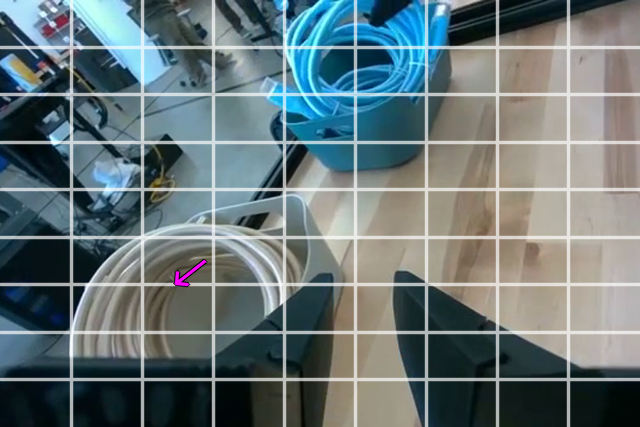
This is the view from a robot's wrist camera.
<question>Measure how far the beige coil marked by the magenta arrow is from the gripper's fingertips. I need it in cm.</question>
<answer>It's 24.4 cm.</answer>
